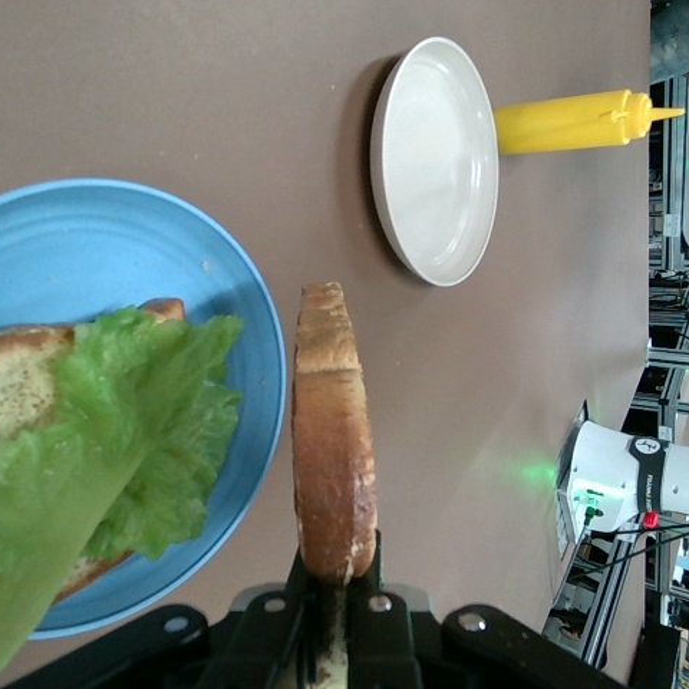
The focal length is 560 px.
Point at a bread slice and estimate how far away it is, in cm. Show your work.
Pixel: (330, 424)
Opposite edges: (293, 436), (369, 433)
Span in pixels = √((369 - 293)² + (436 - 433)²) = 76 px
True span ≈ 1.7 cm
Distance = focal length · true span / span in pixels = 560 · 1.7 / 76 = 12.5 cm
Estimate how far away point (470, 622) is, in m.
0.11
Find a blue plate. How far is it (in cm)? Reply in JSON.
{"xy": [72, 250], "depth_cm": 24.6}
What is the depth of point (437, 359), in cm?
55.1
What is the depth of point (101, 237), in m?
0.25
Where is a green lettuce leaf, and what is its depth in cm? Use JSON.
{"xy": [106, 481], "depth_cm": 21.1}
